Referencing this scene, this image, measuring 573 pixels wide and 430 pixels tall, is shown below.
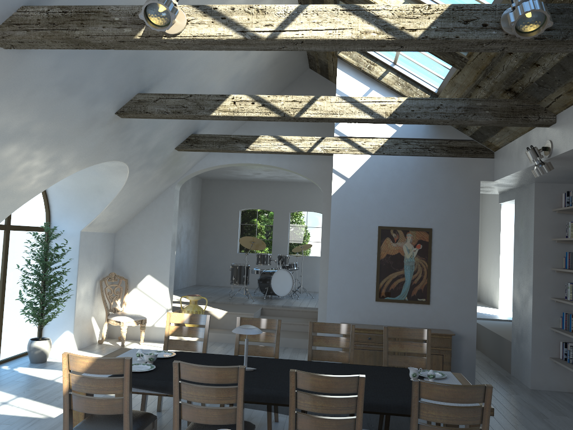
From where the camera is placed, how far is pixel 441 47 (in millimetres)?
3210

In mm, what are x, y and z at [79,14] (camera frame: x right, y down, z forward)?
(-1406, -1361, 3366)

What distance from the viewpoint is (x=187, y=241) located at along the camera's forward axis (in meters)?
12.8

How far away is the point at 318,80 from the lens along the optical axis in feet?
27.8

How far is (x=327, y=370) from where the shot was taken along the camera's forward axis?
13.6ft

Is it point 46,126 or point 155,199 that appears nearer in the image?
point 46,126

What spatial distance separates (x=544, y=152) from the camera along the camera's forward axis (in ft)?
16.8

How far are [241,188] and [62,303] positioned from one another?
24.3 feet

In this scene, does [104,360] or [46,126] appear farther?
[46,126]

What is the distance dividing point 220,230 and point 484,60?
991 centimetres

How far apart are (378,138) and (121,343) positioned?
208 inches

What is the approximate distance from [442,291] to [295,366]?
3322 mm

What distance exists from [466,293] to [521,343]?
3.79ft

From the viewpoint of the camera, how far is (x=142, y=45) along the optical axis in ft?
11.2

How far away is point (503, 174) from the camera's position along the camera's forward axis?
253 inches

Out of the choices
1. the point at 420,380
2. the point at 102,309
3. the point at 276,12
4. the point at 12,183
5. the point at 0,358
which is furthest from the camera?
the point at 102,309

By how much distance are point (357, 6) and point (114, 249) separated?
267 inches

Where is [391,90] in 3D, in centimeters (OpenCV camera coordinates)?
(150, -177, 705)

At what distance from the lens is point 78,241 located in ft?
24.7

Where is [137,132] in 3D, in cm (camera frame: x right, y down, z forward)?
(-184, -102, 612)

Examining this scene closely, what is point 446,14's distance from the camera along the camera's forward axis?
3.10 metres

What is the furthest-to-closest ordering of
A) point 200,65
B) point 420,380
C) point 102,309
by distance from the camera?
1. point 102,309
2. point 200,65
3. point 420,380
